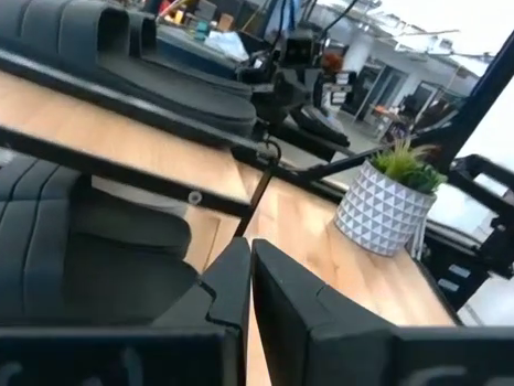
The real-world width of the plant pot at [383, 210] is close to 0.117 meters.
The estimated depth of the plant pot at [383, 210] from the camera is 0.570 meters.
